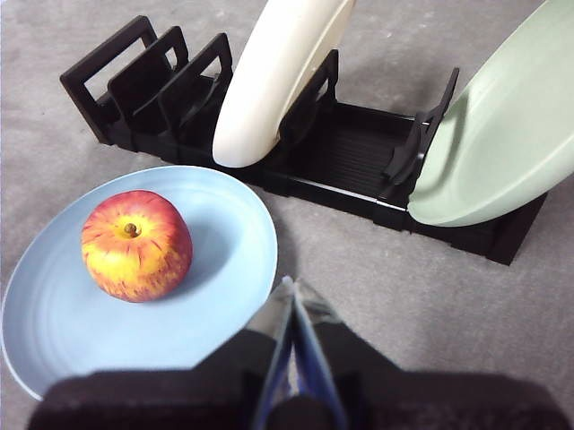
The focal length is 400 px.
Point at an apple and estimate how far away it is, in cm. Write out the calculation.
Pixel: (135, 245)
Opposite edges: (106, 200), (167, 292)
Span in pixels = sqrt((167 - 106)**2 + (292 - 200)**2) = 110 px
Physical span ~ 7.5 cm
Depth = focal length * physical span / span in pixels = 400 * 7.5 / 110 = 27.3 cm
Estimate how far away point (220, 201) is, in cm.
34.0
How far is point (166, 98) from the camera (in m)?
0.34
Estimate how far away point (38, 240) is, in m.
0.32
